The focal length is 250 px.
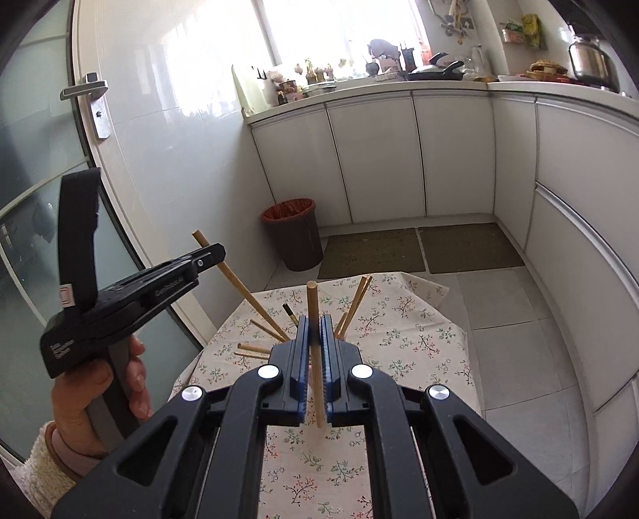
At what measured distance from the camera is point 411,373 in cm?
40.1

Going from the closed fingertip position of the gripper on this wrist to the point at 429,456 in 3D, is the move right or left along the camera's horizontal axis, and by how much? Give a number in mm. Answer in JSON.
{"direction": "right", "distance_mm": 34}

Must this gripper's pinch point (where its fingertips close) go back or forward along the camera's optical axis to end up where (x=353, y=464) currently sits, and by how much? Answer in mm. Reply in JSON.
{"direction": "forward", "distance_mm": 160}

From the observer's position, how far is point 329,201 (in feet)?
4.131

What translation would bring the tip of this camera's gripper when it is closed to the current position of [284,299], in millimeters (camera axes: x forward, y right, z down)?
(530, -85, 59)

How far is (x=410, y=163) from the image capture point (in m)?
1.035

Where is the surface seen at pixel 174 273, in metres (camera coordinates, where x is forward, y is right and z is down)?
(0.125, -0.081, 0.006)

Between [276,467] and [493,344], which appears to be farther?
[493,344]

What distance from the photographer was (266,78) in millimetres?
1219

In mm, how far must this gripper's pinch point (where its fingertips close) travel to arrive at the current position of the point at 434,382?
368

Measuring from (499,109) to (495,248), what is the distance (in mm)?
662

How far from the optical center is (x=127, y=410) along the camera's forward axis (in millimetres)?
109

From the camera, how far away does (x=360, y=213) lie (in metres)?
1.266

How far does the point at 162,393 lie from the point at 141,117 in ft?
2.478

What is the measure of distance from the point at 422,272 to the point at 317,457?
855 mm

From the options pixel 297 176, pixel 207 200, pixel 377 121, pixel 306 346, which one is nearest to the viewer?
pixel 306 346

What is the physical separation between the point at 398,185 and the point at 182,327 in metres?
1.086

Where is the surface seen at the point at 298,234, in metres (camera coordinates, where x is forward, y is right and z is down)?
(1.101, -0.075, -0.131)

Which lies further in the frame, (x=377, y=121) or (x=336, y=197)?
(x=336, y=197)

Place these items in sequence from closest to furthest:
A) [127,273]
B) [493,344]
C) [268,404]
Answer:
[268,404]
[127,273]
[493,344]

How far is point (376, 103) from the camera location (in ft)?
2.946

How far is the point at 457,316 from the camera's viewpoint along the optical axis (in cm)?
75.3

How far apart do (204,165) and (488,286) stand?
1195 millimetres

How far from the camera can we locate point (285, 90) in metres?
1.338

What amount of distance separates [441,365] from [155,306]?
459 mm

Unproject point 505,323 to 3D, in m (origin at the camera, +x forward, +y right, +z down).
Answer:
(0.652, 0.666, 0.207)
